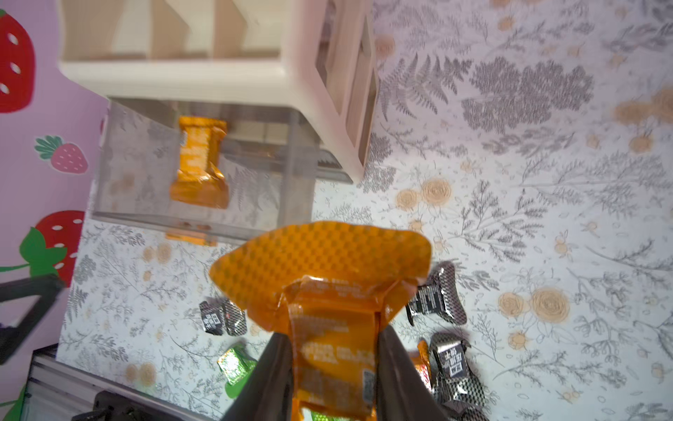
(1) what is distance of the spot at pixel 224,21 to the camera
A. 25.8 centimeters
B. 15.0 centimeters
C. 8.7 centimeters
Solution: B
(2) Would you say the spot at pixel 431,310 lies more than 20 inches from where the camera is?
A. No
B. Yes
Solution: A
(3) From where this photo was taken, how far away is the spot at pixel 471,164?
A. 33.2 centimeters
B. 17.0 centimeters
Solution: A
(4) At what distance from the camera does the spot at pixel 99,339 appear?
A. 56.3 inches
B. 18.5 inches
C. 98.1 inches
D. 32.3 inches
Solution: B
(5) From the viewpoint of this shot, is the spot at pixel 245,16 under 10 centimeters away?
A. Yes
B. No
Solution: B
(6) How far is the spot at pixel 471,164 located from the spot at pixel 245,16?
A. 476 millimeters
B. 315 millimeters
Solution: B
